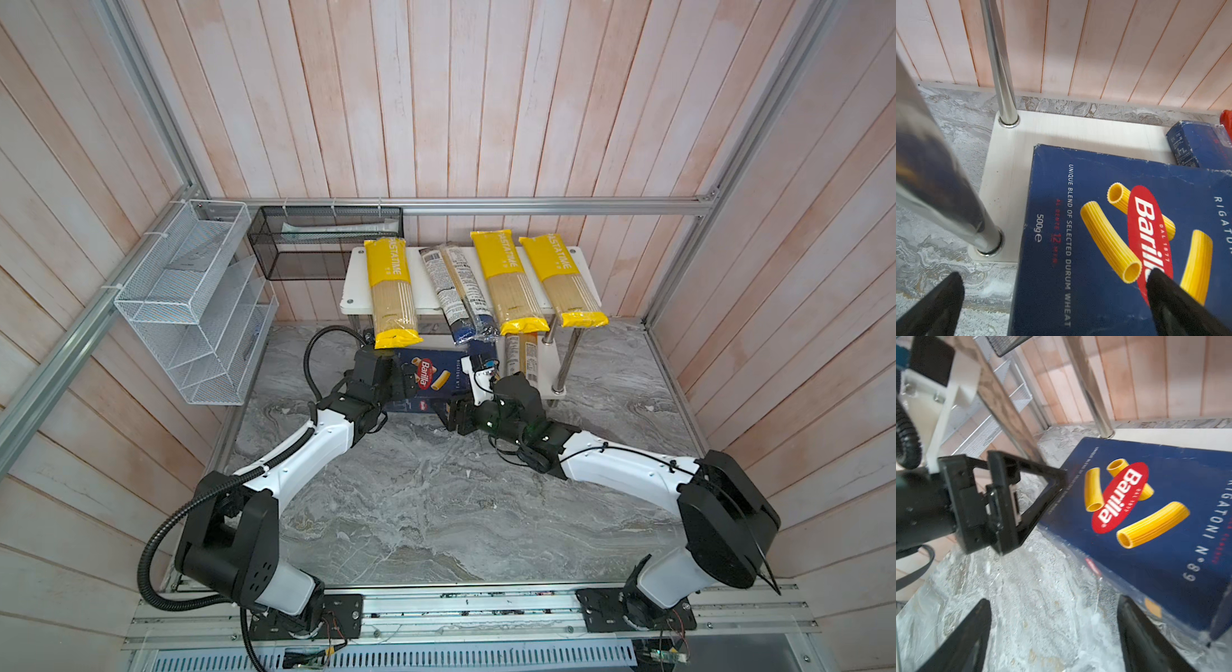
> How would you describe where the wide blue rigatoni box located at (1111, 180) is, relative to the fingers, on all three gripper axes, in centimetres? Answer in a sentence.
That's 5.2 centimeters to the right, 0.8 centimeters up and 8.4 centimeters forward.
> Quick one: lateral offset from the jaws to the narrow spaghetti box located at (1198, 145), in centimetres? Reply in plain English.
For the narrow spaghetti box located at (1198, 145): 19.5 centimeters to the right.
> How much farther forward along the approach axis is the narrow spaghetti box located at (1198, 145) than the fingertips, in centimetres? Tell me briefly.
17.4 centimeters or so.
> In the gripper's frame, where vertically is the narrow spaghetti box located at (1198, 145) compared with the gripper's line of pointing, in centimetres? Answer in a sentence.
Nudge it 0.7 centimeters up.
